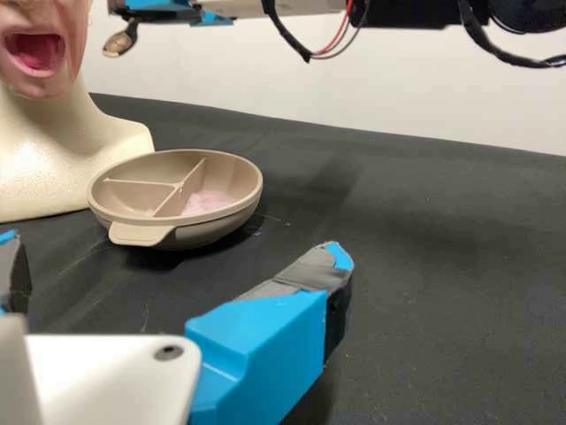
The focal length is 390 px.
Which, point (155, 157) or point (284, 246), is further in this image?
point (155, 157)

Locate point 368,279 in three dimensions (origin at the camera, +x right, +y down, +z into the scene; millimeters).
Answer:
(75, 59, 342)

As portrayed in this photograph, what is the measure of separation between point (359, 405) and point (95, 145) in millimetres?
395

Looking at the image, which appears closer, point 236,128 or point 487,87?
point 487,87

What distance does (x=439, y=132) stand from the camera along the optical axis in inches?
24.51

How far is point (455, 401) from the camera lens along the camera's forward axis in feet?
0.808

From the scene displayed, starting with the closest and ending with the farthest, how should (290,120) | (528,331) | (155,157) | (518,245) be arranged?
(528,331) < (518,245) < (155,157) < (290,120)

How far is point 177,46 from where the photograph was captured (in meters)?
0.745

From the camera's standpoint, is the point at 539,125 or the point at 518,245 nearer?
the point at 518,245

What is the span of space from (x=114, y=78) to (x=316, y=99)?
1.513 feet

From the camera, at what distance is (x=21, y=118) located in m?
0.421

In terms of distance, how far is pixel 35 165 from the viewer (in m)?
0.426

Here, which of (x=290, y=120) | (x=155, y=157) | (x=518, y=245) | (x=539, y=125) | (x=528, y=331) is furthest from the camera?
(x=290, y=120)

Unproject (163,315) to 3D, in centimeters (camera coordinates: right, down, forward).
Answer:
(-9.4, 8.1, 30.5)

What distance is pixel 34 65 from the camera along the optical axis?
352mm

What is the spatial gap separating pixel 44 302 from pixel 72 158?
187 mm

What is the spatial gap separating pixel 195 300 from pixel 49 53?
262 millimetres

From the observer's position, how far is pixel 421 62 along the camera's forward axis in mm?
592

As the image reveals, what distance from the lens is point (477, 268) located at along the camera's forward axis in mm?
352

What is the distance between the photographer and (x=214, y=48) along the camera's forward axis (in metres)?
0.717

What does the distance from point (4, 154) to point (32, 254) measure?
127 millimetres

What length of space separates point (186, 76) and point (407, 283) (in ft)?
2.028

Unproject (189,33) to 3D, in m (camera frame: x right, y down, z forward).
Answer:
(-0.173, -0.333, 0.722)
